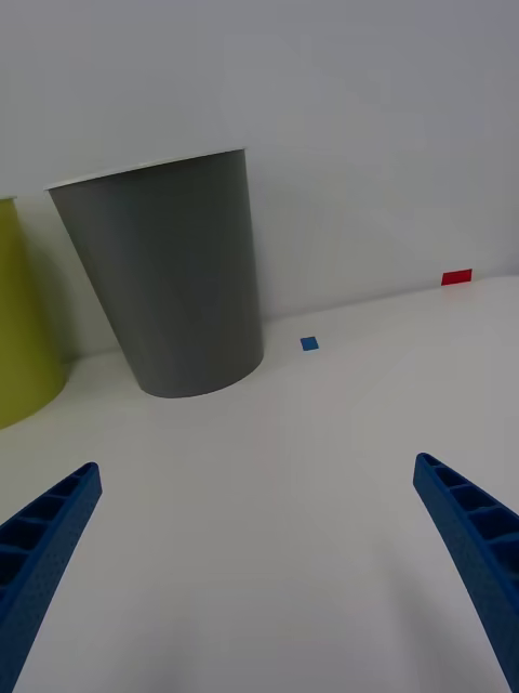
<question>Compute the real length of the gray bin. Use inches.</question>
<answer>8.9 inches</answer>
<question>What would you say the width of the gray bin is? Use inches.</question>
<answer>6.4 inches</answer>
